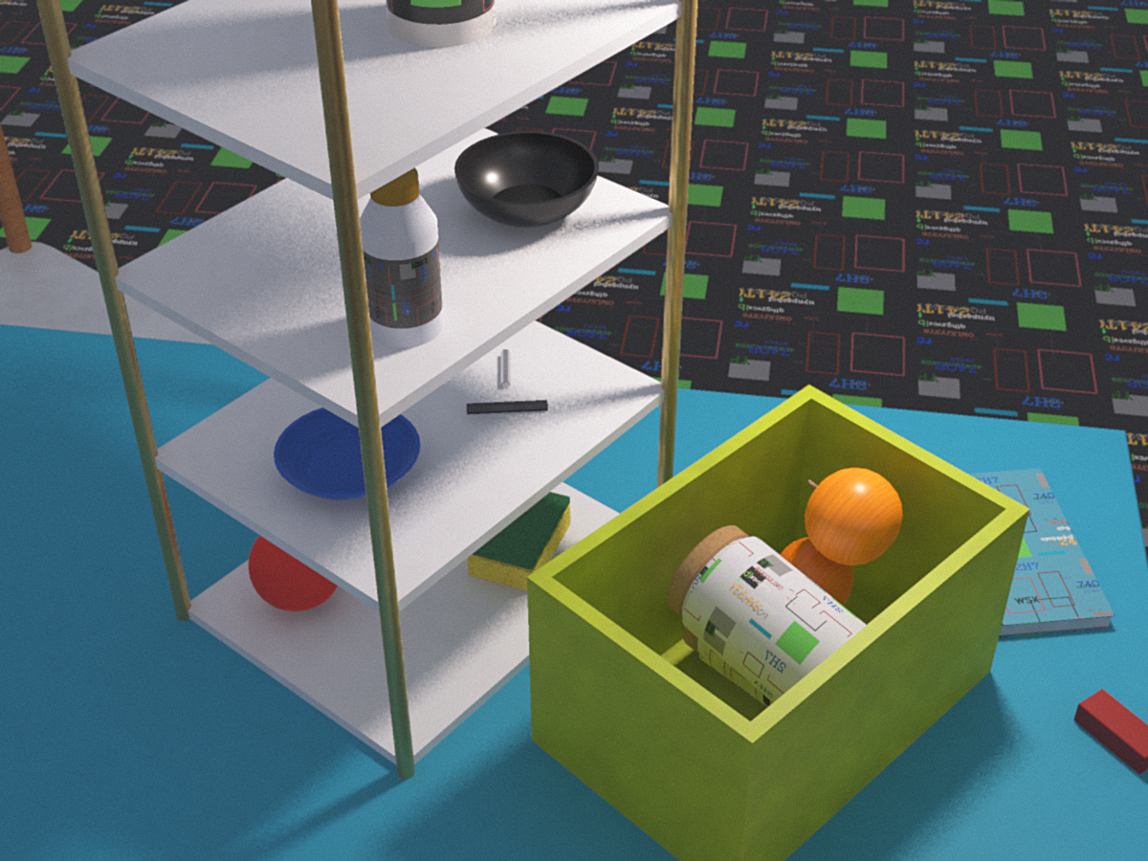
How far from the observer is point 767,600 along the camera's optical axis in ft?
3.62

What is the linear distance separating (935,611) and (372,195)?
0.47 meters

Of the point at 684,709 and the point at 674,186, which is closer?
the point at 684,709

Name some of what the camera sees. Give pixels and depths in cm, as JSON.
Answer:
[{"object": "block", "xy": [1115, 728], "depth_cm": 118.1}, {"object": "jar", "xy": [758, 610], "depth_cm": 110.0}]

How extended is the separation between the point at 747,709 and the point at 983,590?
199 millimetres

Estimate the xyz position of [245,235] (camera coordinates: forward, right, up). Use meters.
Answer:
(1.123, -0.229, 0.135)

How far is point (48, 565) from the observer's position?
134.1 cm

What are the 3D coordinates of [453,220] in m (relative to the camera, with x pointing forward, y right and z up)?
(1.138, -0.085, 0.148)

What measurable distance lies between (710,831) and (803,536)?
12.91 inches

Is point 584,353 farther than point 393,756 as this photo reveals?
Yes

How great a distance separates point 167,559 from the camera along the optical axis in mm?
1248

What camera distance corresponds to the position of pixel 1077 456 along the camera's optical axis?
1.45 meters

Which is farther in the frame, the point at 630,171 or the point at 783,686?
the point at 630,171

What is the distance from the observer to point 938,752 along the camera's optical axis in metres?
1.19

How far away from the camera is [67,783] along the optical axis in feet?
3.83

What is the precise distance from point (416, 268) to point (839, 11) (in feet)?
9.30

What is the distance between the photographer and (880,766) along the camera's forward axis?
1.17 m

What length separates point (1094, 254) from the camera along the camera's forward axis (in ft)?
9.34
